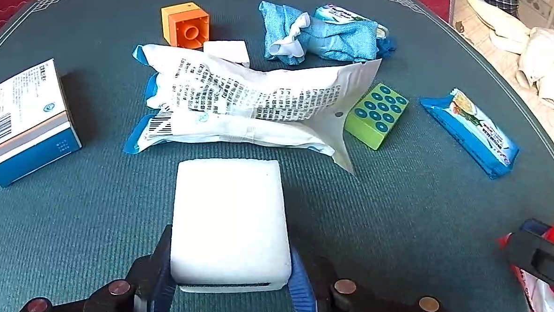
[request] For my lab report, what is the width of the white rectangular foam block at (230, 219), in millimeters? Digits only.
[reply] 43
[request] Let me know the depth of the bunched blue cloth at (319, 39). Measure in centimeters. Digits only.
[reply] 22.4
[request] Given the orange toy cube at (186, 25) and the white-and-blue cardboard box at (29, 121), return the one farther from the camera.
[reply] orange toy cube
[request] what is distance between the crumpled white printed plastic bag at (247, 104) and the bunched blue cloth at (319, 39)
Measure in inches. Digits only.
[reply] 5.0
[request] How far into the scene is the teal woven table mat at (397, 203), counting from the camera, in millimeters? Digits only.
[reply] 154
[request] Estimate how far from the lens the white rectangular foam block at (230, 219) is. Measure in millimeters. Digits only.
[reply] 106
